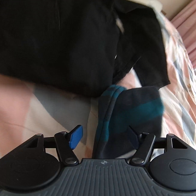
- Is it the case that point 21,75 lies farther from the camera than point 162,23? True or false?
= False.
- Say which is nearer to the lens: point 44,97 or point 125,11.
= point 44,97
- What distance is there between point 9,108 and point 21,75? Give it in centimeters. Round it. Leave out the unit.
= 5
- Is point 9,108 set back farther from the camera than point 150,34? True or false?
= False.
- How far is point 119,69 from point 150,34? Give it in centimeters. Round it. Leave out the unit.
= 18
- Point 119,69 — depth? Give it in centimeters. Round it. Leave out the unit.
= 27
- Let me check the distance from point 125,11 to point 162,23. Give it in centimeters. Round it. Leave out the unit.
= 17
